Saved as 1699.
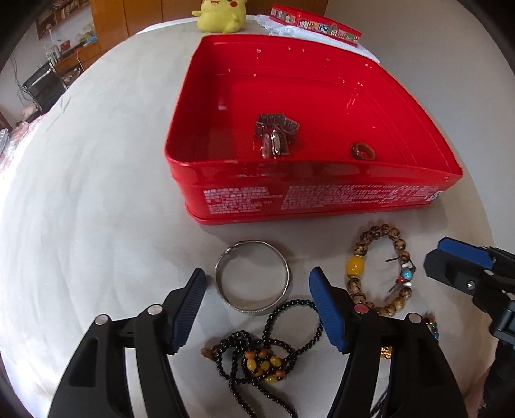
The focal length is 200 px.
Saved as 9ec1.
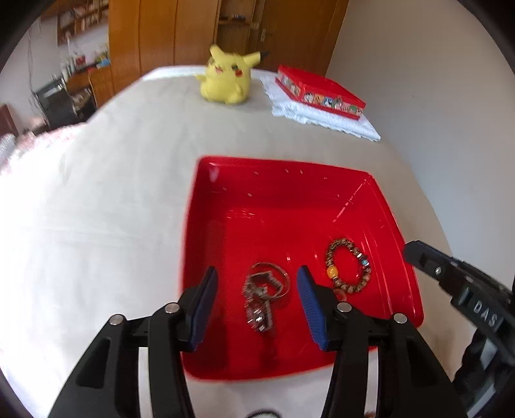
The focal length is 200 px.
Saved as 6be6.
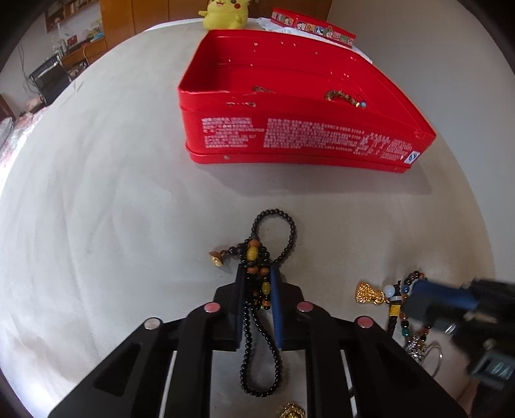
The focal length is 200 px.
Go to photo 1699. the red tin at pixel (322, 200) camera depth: 11.9 cm
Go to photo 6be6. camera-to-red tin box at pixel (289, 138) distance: 13.7 cm
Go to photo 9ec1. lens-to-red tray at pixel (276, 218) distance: 26.9 cm
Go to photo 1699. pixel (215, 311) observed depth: 11.5 cm
